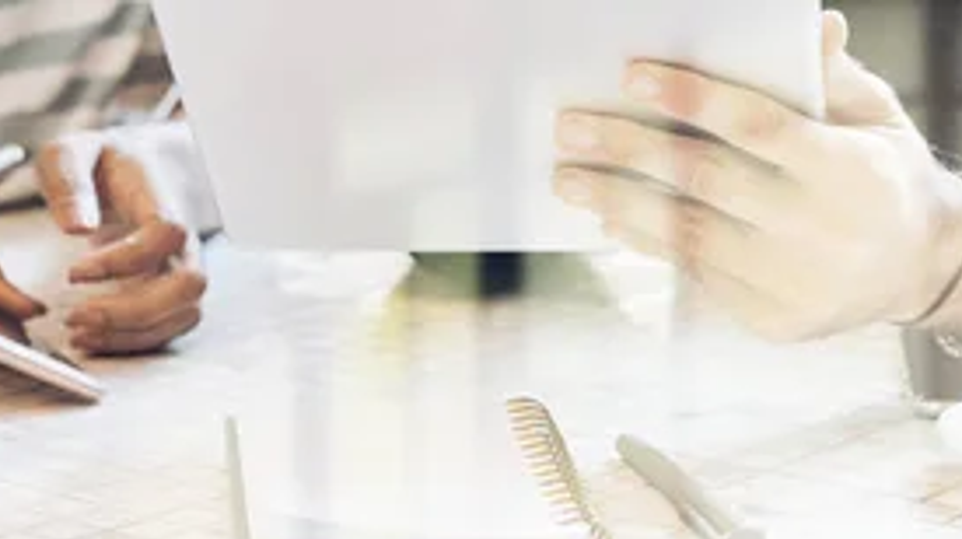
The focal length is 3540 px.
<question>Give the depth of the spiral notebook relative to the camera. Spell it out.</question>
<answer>one hundred forty-four centimetres</answer>
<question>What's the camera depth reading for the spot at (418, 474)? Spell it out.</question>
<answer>one hundred forty-seven centimetres</answer>
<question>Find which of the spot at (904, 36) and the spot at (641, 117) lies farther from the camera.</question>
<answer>the spot at (904, 36)</answer>
